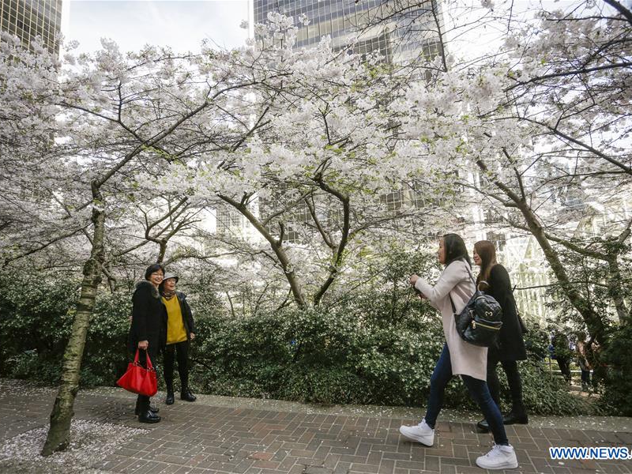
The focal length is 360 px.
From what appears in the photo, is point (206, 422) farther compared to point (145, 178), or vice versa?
point (145, 178)

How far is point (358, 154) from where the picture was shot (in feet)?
16.9

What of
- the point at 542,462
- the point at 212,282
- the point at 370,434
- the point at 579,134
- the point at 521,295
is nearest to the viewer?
the point at 542,462

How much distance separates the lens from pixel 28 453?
10.5ft

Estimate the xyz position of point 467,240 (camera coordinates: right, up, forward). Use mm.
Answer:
(4965, -115, 11645)

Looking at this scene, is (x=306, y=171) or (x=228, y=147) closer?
(x=306, y=171)

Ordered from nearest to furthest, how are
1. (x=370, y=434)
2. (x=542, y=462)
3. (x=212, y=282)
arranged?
(x=542, y=462) < (x=370, y=434) < (x=212, y=282)

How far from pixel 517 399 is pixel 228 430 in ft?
9.48

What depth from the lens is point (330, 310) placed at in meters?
5.21

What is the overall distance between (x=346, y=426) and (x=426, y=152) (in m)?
3.37

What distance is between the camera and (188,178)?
14.1 ft

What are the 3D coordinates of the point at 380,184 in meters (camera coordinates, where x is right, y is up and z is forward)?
(0.95, 0.77, 5.21)

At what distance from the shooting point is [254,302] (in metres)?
8.79

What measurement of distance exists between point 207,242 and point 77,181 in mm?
3144

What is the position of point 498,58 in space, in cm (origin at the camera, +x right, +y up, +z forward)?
(200, 195, 388)

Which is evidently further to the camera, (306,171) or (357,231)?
(357,231)

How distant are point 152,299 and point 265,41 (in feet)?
12.2

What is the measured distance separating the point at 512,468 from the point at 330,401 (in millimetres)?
2099

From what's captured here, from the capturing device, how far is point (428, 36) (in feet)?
16.1

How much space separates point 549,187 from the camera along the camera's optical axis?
6894 millimetres

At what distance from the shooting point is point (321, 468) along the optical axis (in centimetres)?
283

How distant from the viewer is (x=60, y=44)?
5.40 meters

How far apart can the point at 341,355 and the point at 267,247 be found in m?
4.91
